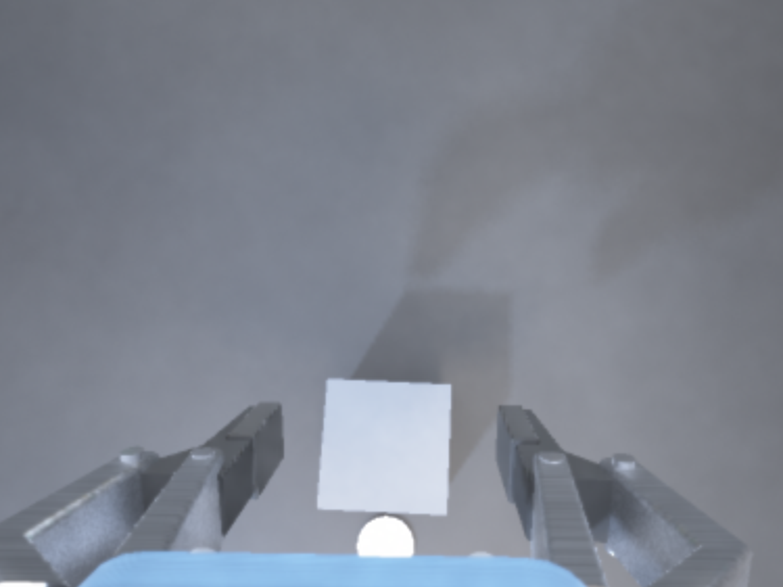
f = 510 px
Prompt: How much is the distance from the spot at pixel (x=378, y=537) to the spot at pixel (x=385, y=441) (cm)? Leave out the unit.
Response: 6

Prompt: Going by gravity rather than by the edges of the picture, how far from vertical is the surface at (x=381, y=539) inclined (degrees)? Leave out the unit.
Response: 90

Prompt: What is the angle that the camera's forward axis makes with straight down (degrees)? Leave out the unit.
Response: 15

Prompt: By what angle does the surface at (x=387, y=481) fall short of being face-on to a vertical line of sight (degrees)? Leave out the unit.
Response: 0

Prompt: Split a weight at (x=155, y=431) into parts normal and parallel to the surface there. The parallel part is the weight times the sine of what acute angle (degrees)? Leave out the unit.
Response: 0

